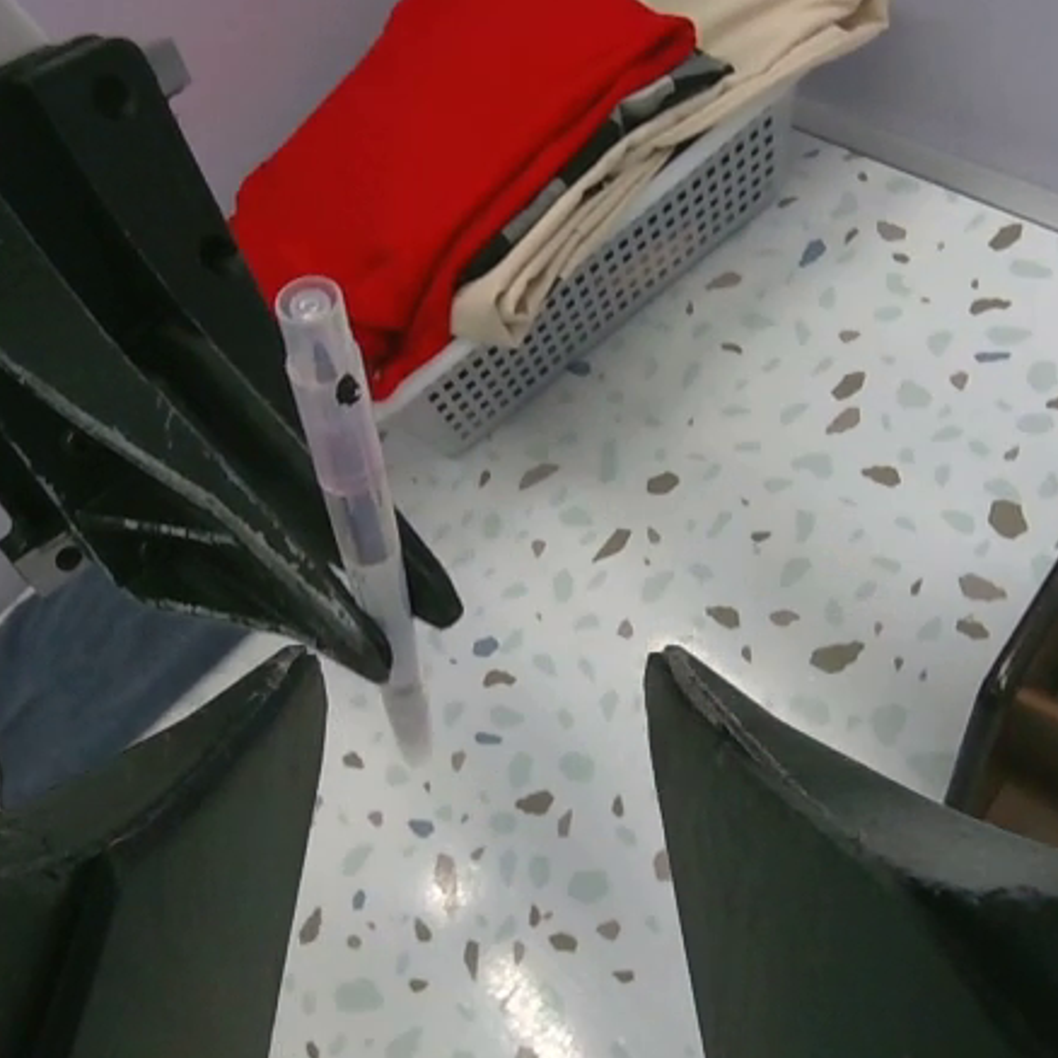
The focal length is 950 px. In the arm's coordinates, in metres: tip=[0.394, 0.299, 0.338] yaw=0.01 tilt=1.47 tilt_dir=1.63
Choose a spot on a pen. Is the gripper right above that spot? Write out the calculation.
Pen: pixel (329, 380)
Where the gripper would land: (816, 982)
Offset right in the image: about 0.003 m
Offset up in the image: about 0.016 m
Image right, in the arm's axes = (cos(yaw), sin(yaw)) = (cos(0.01), sin(0.01)) = (1.000, 0.010)
Image up, in the arm's axes = (-sin(yaw), cos(yaw)) = (-0.010, 1.000)
Move = offset right * image right + offset up * image up = 0.003 * (1.000, 0.010) + 0.016 * (-0.010, 1.000) = (0.003, 0.016) m
Goal = tip + move = (0.394, 0.299) + (0.003, 0.016) = (0.397, 0.315) m
Length of the move = sqrt(0.003^2 + 0.016^2) = 0.016 m
Lined up (within 0.02 m)? 0.016 < 0.02, so yes
